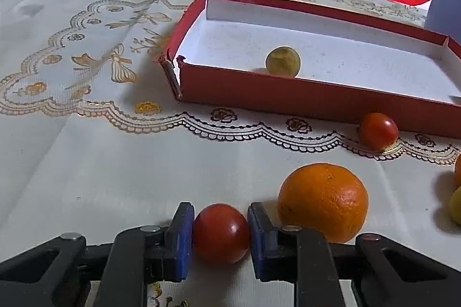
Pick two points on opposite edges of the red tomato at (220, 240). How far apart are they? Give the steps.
Physical span: about 2.4 cm
Opposite edges: (220, 203), (220, 264)
Span in the image = 264 - 203 = 61 px
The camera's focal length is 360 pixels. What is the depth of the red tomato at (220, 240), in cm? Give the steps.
Depth = focal length * physical span / span in the image = 360 * 2.4 / 61 = 14.2 cm
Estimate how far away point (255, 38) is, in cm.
37.4
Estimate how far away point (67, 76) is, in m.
0.279
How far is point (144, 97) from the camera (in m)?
0.261
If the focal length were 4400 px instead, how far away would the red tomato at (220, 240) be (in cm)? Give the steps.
Depth = focal length * physical span / span in the image = 4400 * 2.4 / 61 = 173.1 cm
